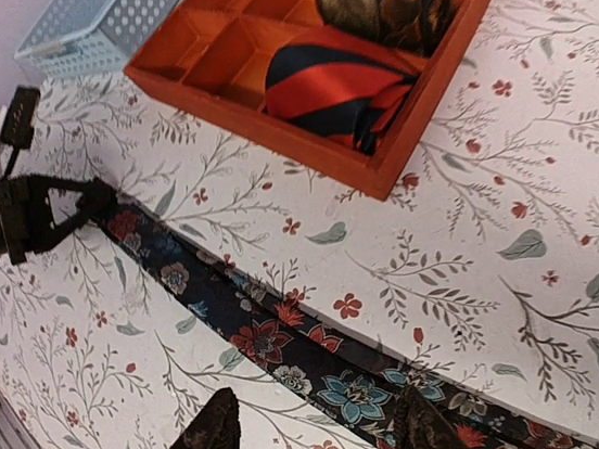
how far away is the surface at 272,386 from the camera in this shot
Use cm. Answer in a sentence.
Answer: In this image, the depth of the surface at 272,386 is roughly 22.6 cm.
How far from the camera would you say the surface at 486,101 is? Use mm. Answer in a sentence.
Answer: In this image, the depth of the surface at 486,101 is roughly 242 mm.
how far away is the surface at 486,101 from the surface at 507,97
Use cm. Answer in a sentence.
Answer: Going straight from the surface at 507,97 to the surface at 486,101 covers 1.8 cm.
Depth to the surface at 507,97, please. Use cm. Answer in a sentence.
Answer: Measured from the camera, the surface at 507,97 is 23.8 cm away.
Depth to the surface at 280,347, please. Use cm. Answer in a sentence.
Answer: From where the picture was taken, the surface at 280,347 is about 21.9 cm away.
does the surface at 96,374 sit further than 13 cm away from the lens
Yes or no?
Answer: Yes
